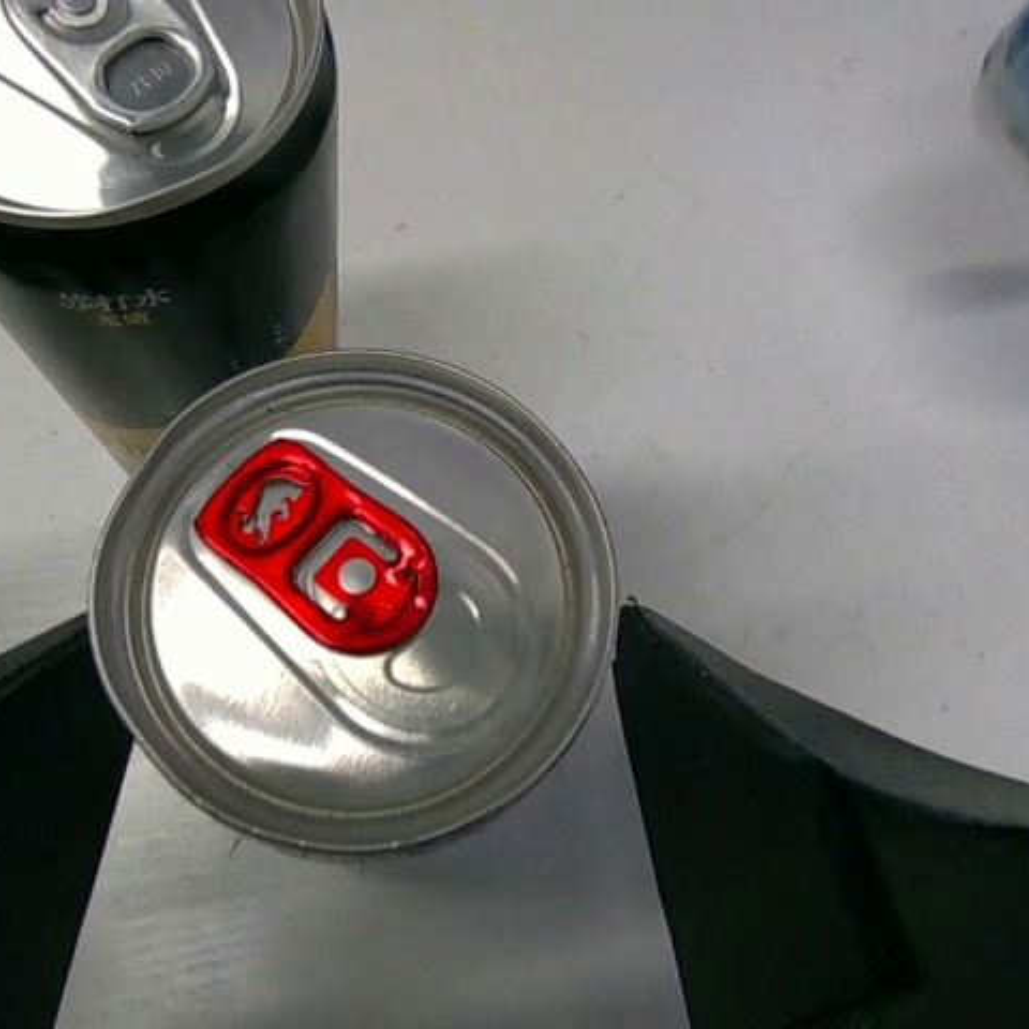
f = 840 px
The z-distance from the camera to the silver can at x=354, y=594 is 102 millimetres.
As the crow flies, the black can at x=114, y=161 to the silver can at x=354, y=594 is 55 millimetres.
From the lens, the black can at x=114, y=161 is about 89 millimetres away.
A gripper closing on the silver can at x=354, y=594 needs an opening of about 63 millimetres.
